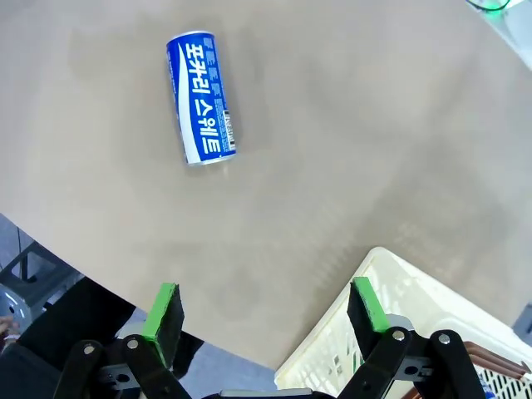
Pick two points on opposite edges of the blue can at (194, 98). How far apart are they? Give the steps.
True span ≈ 4.7 cm
Endpoints: (175, 102), (224, 93)
Span in the image = √((224 - 175)² + (102 - 93)²) = 50 px
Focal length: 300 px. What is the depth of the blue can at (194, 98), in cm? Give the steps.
Distance from the camera = focal length · true span / span in the image = 300 · 4.7 / 50 = 28.2 cm
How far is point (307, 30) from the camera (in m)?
0.296
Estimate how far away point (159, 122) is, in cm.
31.9
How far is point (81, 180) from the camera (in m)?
0.334
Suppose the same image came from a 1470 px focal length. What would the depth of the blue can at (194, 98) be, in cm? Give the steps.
Distance from the camera = focal length · true span / span in the image = 1470 · 4.7 / 50 = 138.2 cm
